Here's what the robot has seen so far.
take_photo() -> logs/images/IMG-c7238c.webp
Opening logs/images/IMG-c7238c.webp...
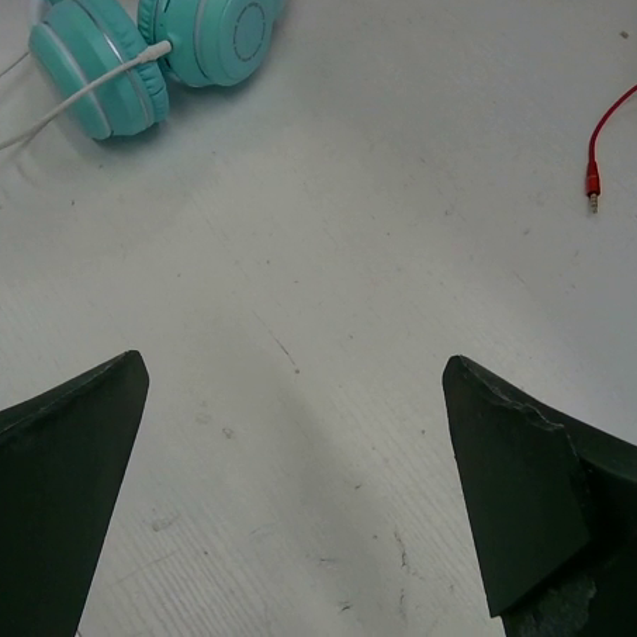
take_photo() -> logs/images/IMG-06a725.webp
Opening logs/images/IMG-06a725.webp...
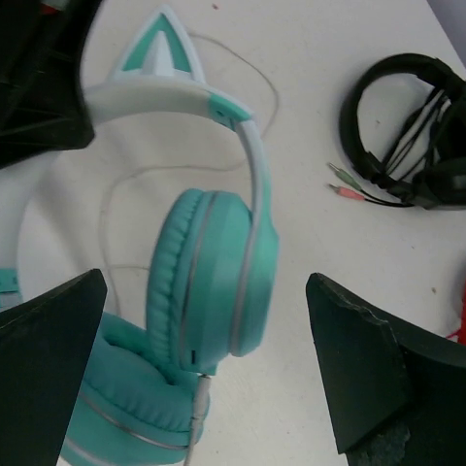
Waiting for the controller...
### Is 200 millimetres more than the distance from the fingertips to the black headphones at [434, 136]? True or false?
false

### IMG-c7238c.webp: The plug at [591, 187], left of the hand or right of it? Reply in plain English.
Relative to the end effector, the plug at [591, 187] falls on the right.

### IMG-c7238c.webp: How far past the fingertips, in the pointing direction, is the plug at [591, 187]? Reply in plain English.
The gripper's remaining advance to be level with the plug at [591, 187] is 185 millimetres.

